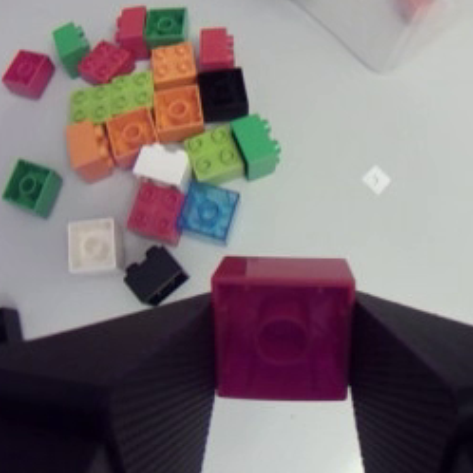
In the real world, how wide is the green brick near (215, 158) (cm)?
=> 2.9 cm.
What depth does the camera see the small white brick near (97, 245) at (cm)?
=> 24.7 cm.
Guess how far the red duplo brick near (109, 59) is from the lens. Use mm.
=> 295 mm.
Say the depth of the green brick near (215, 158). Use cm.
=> 27.3 cm.
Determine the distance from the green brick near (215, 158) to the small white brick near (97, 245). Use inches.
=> 3.7 in.
